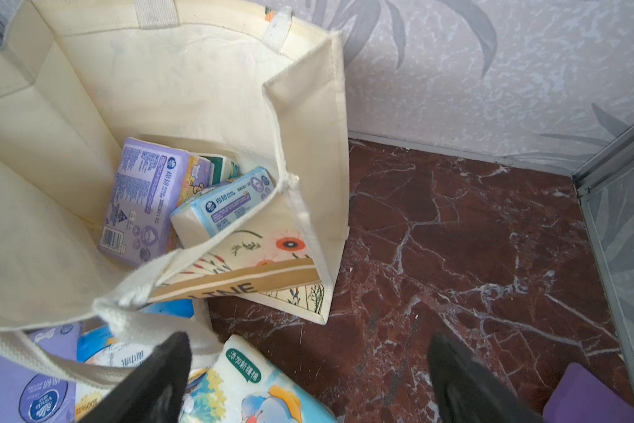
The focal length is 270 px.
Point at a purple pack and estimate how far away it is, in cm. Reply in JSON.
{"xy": [0, 396], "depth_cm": 28.6}
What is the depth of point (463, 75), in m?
0.42
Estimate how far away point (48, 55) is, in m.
0.24
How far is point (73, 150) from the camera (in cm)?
28.0
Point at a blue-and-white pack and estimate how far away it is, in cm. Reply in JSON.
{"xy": [207, 213], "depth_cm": 29.1}
